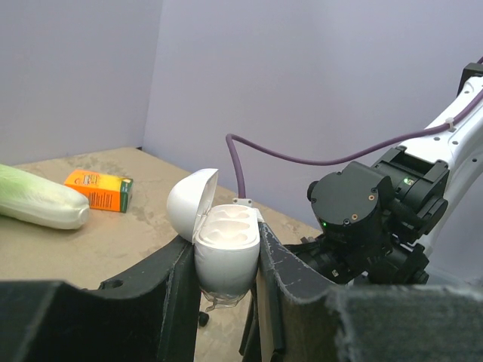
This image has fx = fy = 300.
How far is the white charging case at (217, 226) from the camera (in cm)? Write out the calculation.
Physical size: about 4.9 cm
Opposite edges: (195, 173), (245, 293)
Size in the image = sqrt((245 - 195)^2 + (293 - 173)^2) = 130 px
Depth = focal length * physical size / size in the image = 300 * 4.9 / 130 = 11.3 cm
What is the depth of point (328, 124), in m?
0.735
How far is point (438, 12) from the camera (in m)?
0.592
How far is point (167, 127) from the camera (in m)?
0.950
